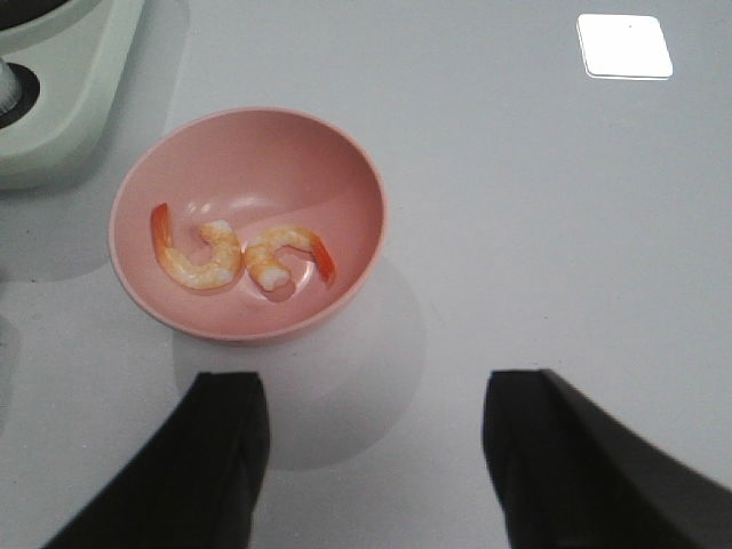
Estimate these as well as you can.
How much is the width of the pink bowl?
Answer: about 132 millimeters
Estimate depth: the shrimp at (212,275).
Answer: about 308 millimeters
